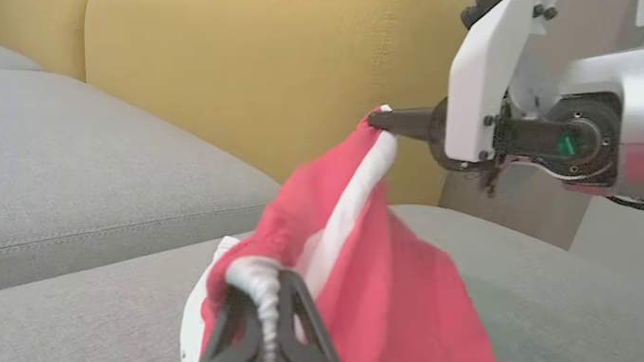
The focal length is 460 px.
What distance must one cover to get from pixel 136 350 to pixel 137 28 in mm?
1090

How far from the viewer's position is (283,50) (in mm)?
803

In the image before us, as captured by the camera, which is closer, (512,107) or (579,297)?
(512,107)

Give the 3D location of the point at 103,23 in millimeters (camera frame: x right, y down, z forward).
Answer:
(-613, -444, 1299)

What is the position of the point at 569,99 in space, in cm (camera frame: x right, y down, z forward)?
(13.0, -4.2, 26.7)

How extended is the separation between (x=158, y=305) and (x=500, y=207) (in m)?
0.75

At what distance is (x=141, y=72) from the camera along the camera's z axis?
1.15 meters

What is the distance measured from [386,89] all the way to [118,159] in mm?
395

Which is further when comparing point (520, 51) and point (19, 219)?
point (19, 219)

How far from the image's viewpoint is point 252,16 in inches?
33.73

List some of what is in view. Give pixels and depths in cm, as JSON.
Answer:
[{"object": "yellow backrest", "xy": [275, 50], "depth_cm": 81.6}]

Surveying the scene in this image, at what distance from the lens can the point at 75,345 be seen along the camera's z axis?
23.4cm

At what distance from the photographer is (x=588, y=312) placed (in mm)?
402

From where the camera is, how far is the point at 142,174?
0.58 metres

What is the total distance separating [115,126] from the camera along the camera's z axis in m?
0.77

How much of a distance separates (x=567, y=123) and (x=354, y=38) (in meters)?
0.50

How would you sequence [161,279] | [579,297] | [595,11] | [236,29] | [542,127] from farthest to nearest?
1. [236,29]
2. [595,11]
3. [579,297]
4. [161,279]
5. [542,127]

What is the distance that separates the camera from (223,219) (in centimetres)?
59.3
